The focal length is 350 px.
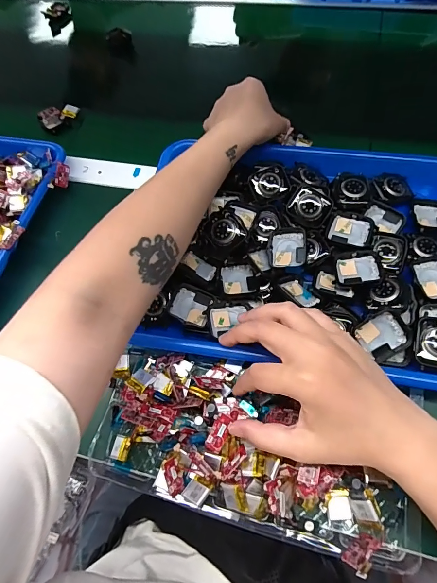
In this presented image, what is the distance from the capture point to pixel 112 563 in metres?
0.388

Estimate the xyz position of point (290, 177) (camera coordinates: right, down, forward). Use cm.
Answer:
(7.8, -12.2, 37.3)

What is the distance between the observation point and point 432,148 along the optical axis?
1.886 meters

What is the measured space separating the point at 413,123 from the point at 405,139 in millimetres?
88

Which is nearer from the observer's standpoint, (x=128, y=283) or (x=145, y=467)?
(x=128, y=283)

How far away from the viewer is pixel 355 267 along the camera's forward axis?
0.334 meters

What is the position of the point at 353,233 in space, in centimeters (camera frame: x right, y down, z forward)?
(13.4, -5.8, 34.9)

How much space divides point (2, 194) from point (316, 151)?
367 millimetres

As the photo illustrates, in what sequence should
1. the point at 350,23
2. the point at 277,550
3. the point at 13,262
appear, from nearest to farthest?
the point at 277,550 < the point at 13,262 < the point at 350,23

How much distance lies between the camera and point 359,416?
9.11 inches

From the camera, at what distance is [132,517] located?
0.428 m

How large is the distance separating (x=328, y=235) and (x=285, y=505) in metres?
0.238

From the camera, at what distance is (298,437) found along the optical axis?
0.799 ft

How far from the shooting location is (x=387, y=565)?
0.846 ft

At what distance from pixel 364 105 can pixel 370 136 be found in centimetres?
18.1

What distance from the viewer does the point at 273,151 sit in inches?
15.18

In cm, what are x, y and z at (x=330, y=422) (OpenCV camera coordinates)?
(7.3, 8.5, 23.2)

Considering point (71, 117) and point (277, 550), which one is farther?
point (71, 117)

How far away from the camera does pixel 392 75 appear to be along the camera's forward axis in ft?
6.005

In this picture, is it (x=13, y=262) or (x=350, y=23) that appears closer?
(x=13, y=262)

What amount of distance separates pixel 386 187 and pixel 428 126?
1.953m

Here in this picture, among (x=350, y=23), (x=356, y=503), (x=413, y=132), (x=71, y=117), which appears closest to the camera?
(x=356, y=503)

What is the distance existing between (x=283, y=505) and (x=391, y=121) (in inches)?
87.63
